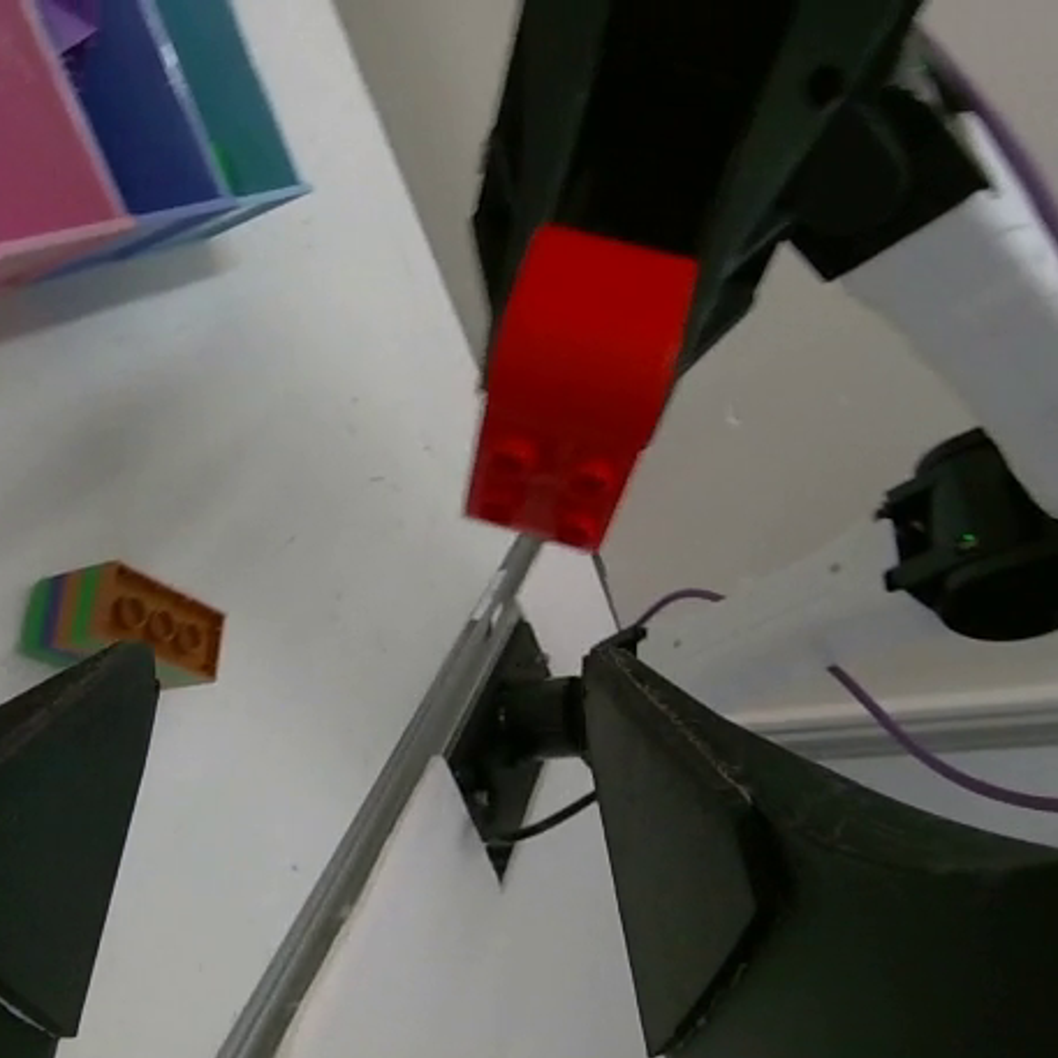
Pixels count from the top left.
How wide is the red lego located at (582, 369), for grasping purposes?
0.033 metres
What's the z-distance of the red lego located at (582, 369) from the camera?
0.167 metres
Report the longest visible dimension of the red lego located at (582, 369).
0.060 metres
